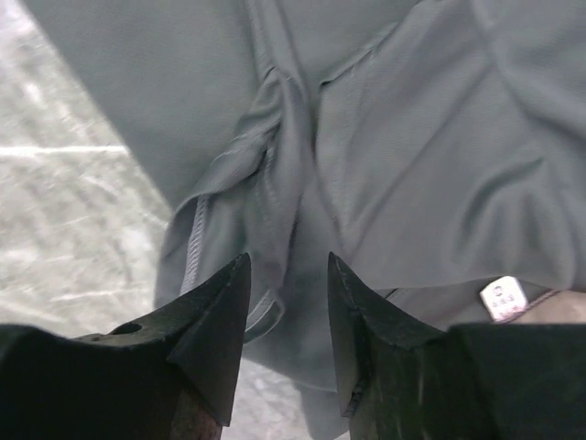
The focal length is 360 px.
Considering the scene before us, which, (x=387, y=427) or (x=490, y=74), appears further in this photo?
(x=490, y=74)

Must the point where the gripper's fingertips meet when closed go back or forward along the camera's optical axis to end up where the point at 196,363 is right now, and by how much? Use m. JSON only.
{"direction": "back", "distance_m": 0.073}

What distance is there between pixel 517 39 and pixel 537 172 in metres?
0.064

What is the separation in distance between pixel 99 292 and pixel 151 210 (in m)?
0.056

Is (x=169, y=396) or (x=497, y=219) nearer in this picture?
(x=169, y=396)

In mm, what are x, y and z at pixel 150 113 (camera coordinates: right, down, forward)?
(-65, -45, 155)

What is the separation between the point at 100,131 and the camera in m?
0.157

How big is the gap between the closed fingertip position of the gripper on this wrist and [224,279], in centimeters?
4.0

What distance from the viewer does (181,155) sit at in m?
0.164

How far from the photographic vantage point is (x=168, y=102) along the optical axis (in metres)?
0.154

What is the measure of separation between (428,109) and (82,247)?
17.7 centimetres

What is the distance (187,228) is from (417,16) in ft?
0.430

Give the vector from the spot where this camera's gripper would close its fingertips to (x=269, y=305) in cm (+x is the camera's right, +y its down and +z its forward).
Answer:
(-1.0, 2.5, 2.9)

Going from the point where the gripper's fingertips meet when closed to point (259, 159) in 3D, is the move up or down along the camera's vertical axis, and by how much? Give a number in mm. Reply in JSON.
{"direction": "up", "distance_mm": 44}

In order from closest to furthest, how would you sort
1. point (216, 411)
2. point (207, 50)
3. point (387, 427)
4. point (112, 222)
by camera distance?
point (387, 427), point (216, 411), point (207, 50), point (112, 222)

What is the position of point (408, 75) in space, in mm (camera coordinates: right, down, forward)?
(45, -59, 149)

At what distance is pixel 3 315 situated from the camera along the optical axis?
0.184 m

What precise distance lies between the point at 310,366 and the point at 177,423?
13.7 centimetres

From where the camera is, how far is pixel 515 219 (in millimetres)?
191

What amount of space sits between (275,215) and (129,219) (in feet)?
0.244

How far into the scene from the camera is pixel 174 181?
16.8 cm

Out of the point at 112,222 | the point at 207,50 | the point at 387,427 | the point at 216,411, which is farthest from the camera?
the point at 112,222

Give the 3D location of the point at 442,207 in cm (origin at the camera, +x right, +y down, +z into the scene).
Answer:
(7.6, -0.6, 19.2)

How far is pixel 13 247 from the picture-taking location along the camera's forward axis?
171 millimetres

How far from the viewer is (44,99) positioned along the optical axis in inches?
5.87

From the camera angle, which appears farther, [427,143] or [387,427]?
[427,143]

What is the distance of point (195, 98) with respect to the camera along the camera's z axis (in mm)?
155
